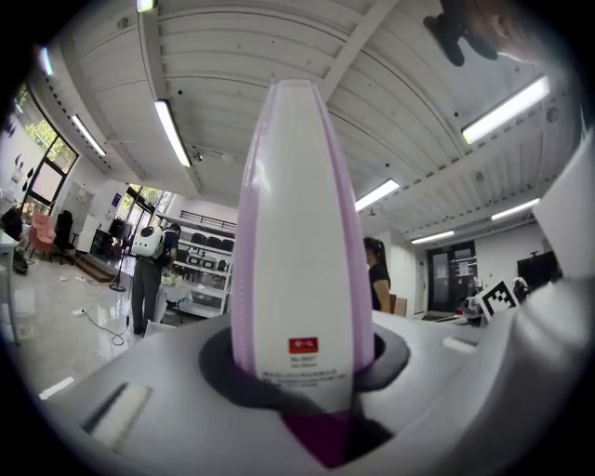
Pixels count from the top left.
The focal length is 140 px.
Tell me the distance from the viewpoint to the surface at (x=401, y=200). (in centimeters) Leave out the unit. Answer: 234
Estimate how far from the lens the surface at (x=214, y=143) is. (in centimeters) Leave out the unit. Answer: 177
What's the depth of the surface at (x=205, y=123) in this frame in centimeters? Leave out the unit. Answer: 141
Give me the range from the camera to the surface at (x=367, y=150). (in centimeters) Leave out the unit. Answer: 162
